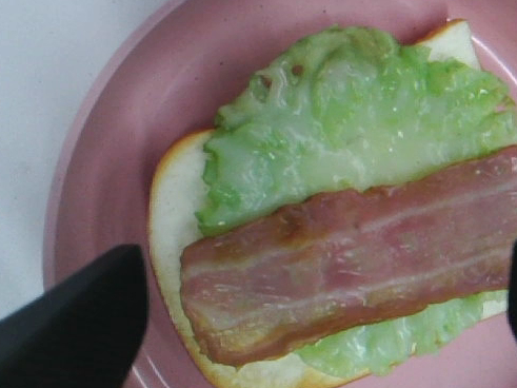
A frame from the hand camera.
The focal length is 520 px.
### is the round pink plate at x=193, y=55 left of the jaws
yes

### Tell me the distance between the camera and the round pink plate at x=193, y=55. (Unit: cm) Roughly is fine.
18

### Hey, is the sandwich at x=335, y=228 within 3 centimeters of your fingertips right now?
no

